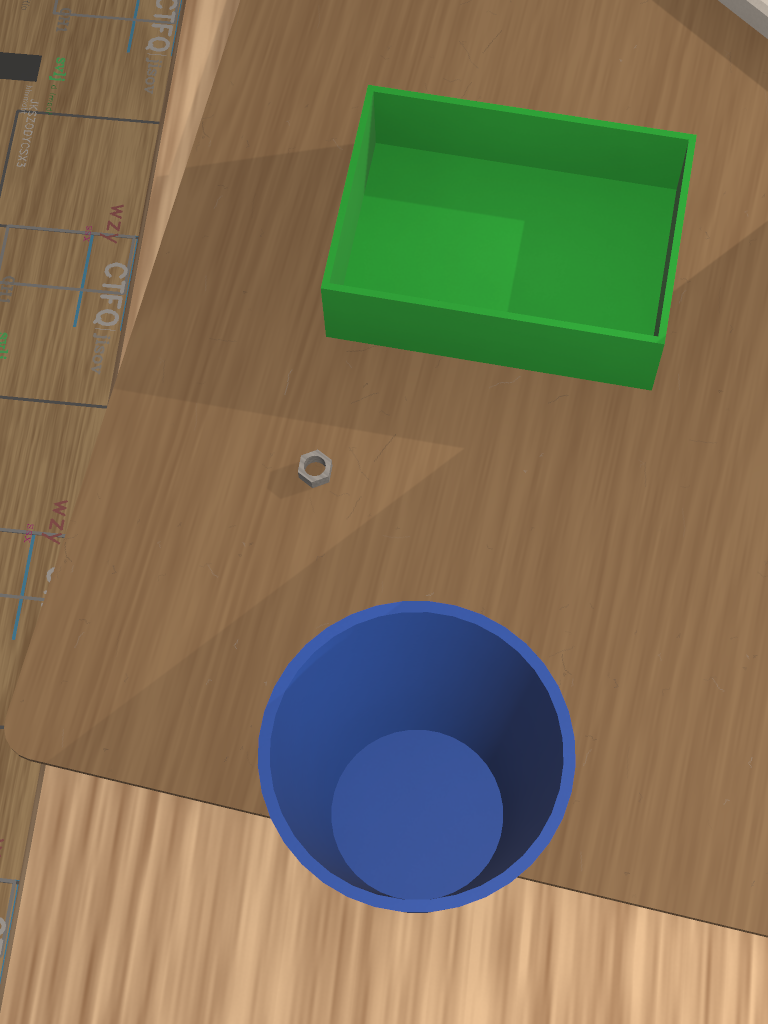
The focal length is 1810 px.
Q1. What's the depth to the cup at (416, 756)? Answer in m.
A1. about 0.523 m

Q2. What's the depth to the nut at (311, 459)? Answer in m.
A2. about 0.559 m

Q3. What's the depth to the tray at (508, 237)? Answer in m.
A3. about 0.586 m

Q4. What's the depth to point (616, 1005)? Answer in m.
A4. about 0.503 m

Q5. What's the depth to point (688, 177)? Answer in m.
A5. about 0.559 m

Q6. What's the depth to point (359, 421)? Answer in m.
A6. about 0.566 m

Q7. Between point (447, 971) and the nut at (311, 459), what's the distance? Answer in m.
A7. about 0.159 m

